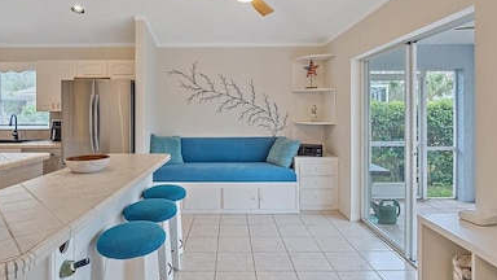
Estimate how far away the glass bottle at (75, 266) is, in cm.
147.3
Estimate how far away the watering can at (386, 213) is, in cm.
364.8
